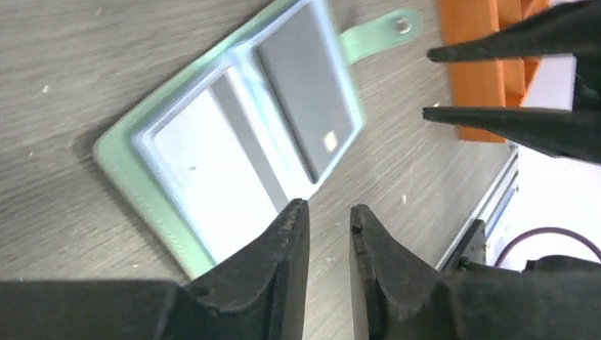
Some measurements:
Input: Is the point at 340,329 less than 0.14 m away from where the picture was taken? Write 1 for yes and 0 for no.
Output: 0
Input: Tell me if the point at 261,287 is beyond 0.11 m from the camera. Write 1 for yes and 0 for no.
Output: 0
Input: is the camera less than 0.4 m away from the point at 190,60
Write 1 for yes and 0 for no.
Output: 1
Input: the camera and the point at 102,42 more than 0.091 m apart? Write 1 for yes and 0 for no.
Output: 1
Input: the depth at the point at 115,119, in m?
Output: 0.168
